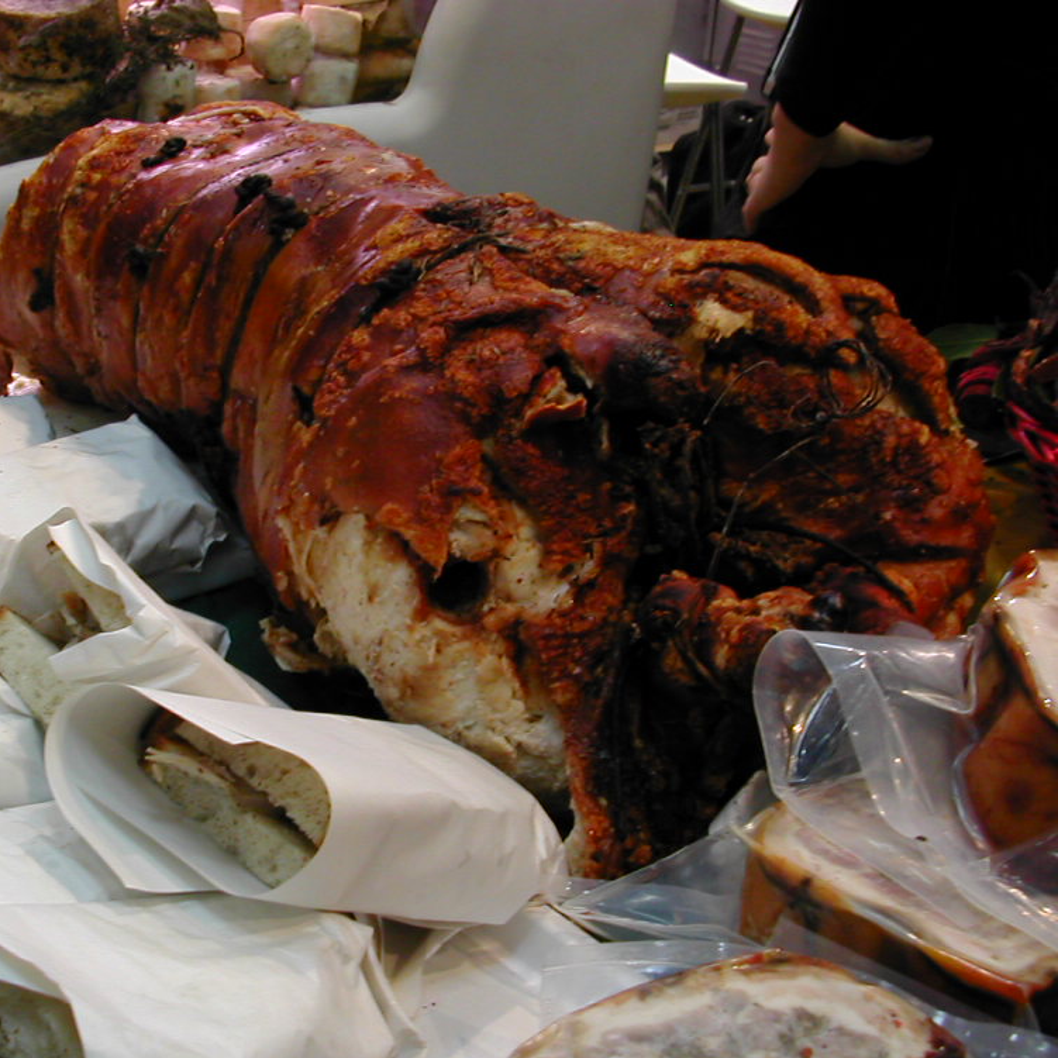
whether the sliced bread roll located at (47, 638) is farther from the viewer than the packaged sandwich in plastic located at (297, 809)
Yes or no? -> yes
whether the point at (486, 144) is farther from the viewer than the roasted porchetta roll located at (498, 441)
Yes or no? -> yes
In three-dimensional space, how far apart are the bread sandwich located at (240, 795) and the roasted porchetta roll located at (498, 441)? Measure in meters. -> That's roughly 0.232m.
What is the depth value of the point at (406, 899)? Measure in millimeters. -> 923mm.
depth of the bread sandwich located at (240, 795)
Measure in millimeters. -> Roughly 932mm from the viewpoint.
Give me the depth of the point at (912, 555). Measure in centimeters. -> 101.5cm, roughly.
